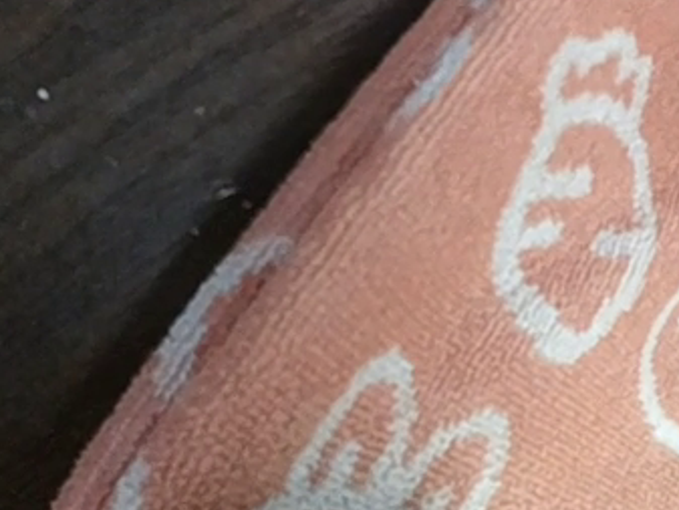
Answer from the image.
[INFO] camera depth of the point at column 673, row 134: 0.120 m
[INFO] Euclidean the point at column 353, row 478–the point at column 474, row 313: 0.031 m
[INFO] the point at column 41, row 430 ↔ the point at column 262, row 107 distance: 0.058 m
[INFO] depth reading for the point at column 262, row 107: 0.100 m
